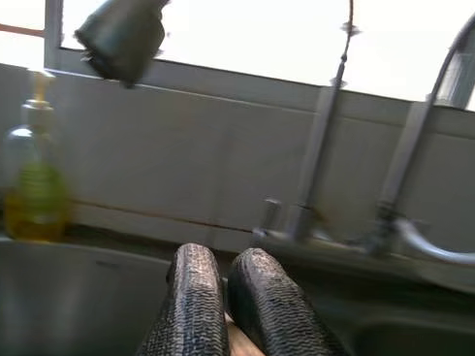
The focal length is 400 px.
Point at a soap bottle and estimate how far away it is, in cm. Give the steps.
Pixel: (35, 196)
Edge pixels: (35, 70), (35, 240)
Size in the image = 240 - 70 = 170 px
Physical size ~ 18.7 cm
Depth = focal length * physical size / size in the image = 400 * 18.7 / 170 = 44.0 cm
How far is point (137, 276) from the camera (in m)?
0.47
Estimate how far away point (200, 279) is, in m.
0.08
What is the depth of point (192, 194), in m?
0.50
